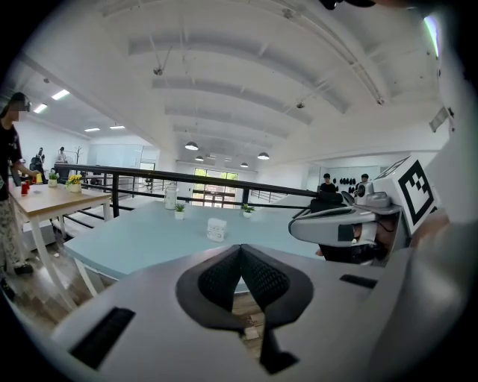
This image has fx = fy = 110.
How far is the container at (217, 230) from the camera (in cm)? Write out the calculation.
Real span: about 7.8 cm
Edges: (206, 229), (226, 231)
Apparent span = sqrt((226 - 206)^2 + (231 - 229)^2) = 20 px
Depth = focal length * real span / apparent span = 110 * 7.8 / 20 = 42.9 cm
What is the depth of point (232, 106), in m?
3.499
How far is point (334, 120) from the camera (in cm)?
278.3
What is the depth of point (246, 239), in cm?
48.3
